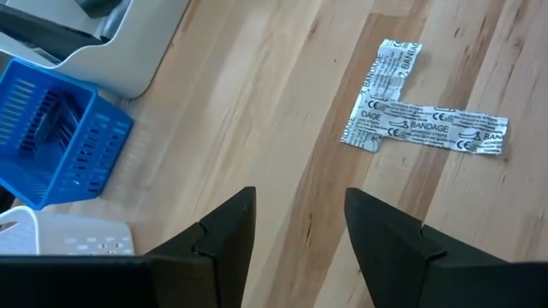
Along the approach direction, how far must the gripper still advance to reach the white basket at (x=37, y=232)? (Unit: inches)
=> 2.0
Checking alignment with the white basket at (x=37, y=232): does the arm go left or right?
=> left
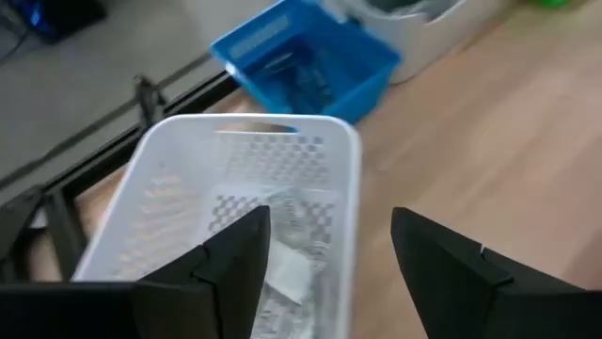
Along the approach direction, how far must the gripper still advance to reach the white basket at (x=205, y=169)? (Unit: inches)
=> 5.6
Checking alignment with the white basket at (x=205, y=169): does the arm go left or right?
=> left
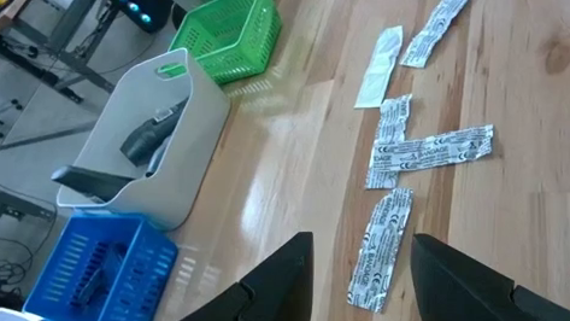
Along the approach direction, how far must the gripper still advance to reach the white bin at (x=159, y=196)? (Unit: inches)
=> 10.4
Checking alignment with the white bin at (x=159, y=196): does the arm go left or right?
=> left
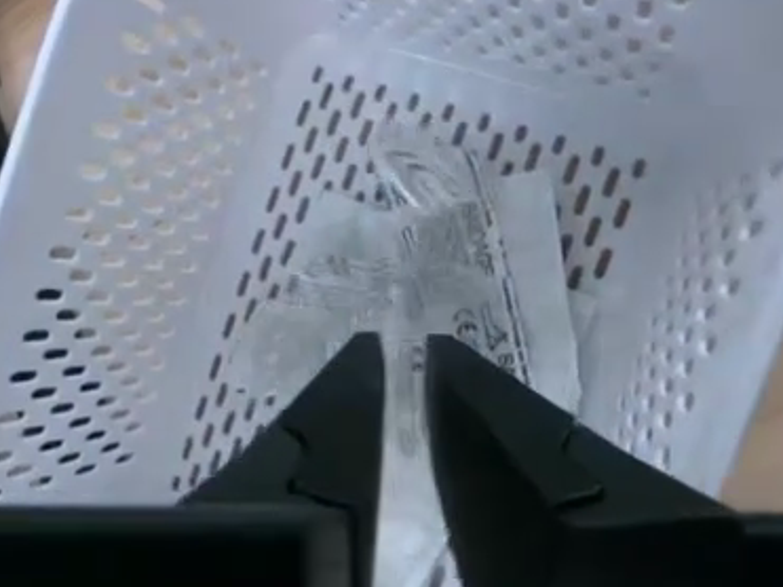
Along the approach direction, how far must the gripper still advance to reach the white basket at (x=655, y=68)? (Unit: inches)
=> 2.5
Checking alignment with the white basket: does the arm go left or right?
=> right
